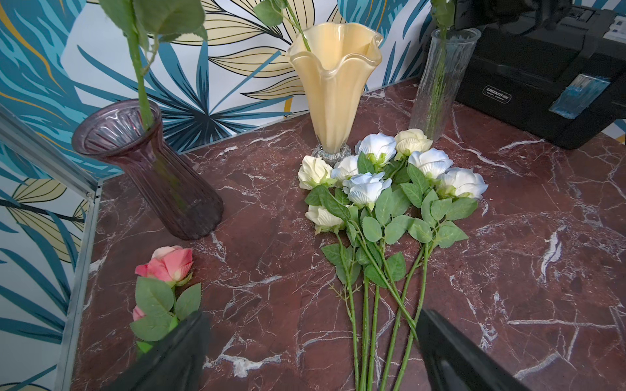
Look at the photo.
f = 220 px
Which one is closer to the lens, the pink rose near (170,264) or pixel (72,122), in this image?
pink rose near (170,264)
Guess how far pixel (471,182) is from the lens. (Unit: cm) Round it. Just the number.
38
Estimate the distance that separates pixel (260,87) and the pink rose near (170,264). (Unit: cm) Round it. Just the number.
42
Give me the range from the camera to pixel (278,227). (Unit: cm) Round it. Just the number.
42
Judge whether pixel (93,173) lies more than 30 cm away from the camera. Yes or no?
Yes.
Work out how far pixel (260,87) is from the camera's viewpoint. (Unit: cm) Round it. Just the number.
55
